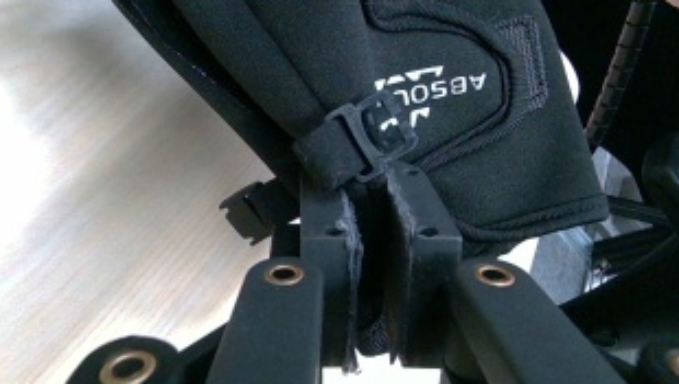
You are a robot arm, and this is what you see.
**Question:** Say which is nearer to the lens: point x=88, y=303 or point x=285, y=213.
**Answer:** Pretty sure it's point x=285, y=213.

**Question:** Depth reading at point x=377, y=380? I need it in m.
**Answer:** About 0.196 m.

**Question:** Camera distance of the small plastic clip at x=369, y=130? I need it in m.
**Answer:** Maybe 0.093 m.

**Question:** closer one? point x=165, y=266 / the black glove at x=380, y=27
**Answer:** the black glove at x=380, y=27

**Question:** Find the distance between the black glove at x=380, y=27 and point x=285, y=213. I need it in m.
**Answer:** Looks like 0.046 m.

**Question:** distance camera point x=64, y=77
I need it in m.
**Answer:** The camera is 0.163 m from point x=64, y=77.

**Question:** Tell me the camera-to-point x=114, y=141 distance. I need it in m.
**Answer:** Close to 0.166 m.

